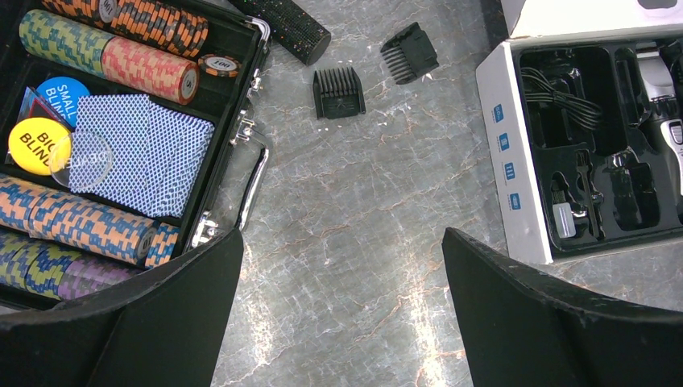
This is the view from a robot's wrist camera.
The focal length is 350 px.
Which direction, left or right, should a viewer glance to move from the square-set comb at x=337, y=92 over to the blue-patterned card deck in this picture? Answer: Left
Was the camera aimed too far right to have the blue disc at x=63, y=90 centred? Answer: Yes
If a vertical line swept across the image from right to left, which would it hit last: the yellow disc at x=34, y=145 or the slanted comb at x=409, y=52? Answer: The yellow disc
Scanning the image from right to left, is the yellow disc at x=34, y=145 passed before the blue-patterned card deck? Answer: No
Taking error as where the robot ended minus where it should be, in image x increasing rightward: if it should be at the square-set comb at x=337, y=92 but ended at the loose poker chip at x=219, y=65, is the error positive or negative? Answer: Negative
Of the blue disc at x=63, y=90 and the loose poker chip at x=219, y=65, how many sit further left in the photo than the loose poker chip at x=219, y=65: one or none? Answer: One
